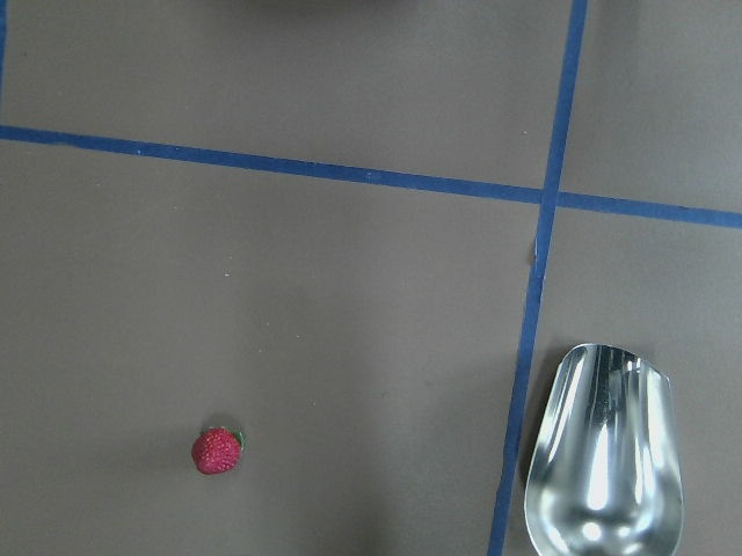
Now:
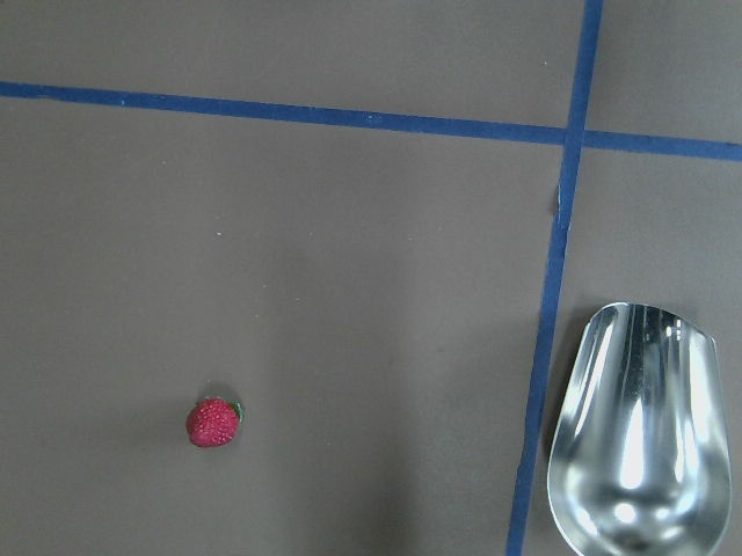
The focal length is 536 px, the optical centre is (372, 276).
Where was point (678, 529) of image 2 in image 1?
[638, 546]
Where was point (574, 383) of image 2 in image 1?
[548, 415]
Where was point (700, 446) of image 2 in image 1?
[657, 471]
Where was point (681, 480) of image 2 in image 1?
[640, 501]
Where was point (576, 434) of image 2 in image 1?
[550, 461]
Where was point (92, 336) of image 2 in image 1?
[101, 368]
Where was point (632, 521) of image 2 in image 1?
[597, 539]
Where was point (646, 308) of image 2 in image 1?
[610, 349]
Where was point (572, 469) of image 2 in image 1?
[545, 492]
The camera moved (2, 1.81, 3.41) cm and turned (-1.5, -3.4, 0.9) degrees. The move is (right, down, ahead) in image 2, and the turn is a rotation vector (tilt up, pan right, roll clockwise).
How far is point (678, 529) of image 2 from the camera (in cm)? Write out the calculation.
Match in image 1: (638, 546)
Lens distortion: small
Corrected for the turn = (638, 546) rotated by (1.5, 3.4, -0.9) degrees = (679, 532)
Shift in y = 532 - 529 = 3 px, too small to triangulate
Estimated depth: about 30.0 cm
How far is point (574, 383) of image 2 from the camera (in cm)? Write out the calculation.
Match in image 1: (548, 415)
Lens distortion: small
Corrected for the turn = (548, 415) rotated by (1.5, 3.4, -0.9) degrees = (585, 400)
Shift in y = 400 - 383 = 17 px
Pixels from centre = 400 - 276 = 124 px
Depth = (focal length * move down - pixels from centre * move ahead) / shift = (536 * 1.81 - 124 * 3.41) / 17 = (970.16 - 422.84) / 17 = 547.32 / 17 = 32.2 cm
